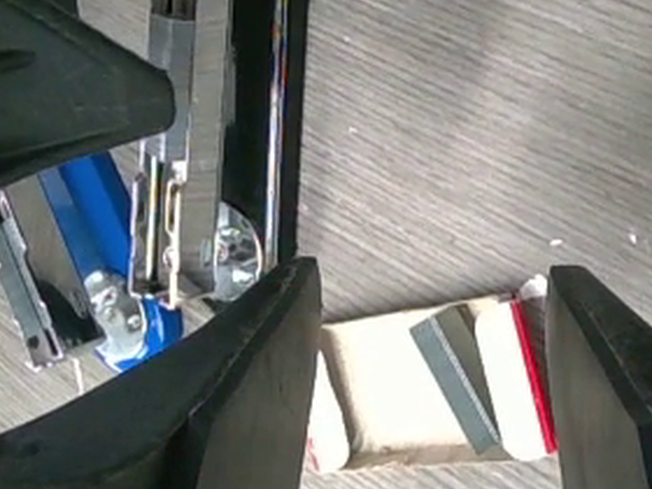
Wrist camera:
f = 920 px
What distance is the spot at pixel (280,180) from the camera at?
24.9 cm

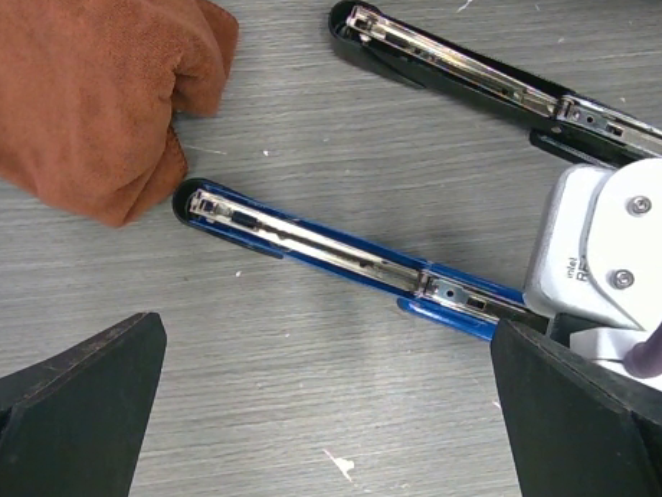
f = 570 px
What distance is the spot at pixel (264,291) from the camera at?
32.9 cm

